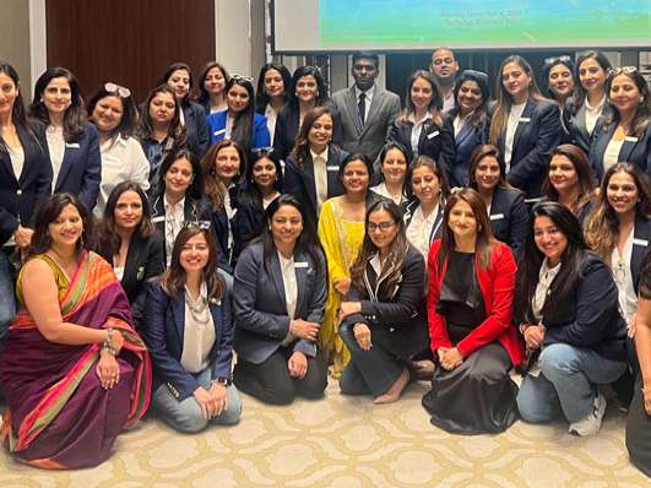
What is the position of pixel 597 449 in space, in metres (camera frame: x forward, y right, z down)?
(3.37, 0.98, 0.74)

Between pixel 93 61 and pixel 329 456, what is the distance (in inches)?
200

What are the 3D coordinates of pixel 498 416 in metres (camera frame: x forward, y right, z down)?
(3.61, 0.67, 0.67)

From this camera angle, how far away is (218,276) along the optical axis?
387 centimetres

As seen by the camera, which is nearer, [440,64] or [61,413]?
[61,413]

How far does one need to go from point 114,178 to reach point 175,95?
2.26 ft

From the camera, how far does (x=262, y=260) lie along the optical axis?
4.03m

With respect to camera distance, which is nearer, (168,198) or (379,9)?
(168,198)

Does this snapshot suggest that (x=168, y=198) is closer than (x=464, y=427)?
No

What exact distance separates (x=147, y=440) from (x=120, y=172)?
4.37 ft

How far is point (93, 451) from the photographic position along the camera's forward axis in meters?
3.30

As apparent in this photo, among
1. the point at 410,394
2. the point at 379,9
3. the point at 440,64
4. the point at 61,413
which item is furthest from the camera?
the point at 379,9

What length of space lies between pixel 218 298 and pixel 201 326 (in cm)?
14

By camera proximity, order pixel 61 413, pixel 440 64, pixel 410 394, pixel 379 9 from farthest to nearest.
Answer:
pixel 379 9 → pixel 440 64 → pixel 410 394 → pixel 61 413

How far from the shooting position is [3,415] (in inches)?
138

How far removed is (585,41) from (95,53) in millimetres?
3832

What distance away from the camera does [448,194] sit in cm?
430

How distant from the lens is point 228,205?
181 inches

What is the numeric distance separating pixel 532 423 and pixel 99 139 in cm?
226

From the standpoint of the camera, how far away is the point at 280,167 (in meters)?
4.62

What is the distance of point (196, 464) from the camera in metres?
3.29

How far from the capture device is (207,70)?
504cm

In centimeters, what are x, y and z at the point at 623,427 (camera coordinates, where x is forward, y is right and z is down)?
(355, 114, 70)
